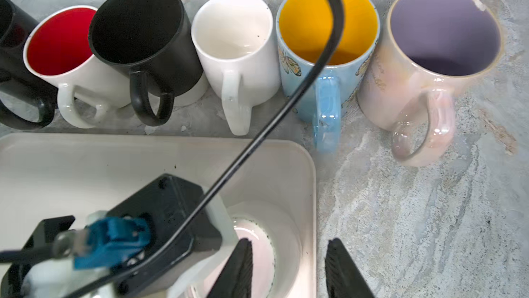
Would the handle located at (x=438, y=99) have to move rightward in the image to sit directly above or below the black mug located at (x=138, y=37)? no
Sideways bump of the black mug located at (x=138, y=37) with the gripper: trailing edge is left or right, camera view? right
Which way should the gripper drift, left or right, to steer clear of the handle located at (x=438, y=99)? left
Suppose the handle located at (x=438, y=99) were placed in the black mug located at (x=138, y=37)'s spot. Would it appear larger in the camera image than it does now? no
Would the handle located at (x=438, y=99) take up less of the picture if it were relocated to the black mug located at (x=138, y=37)'s position? yes
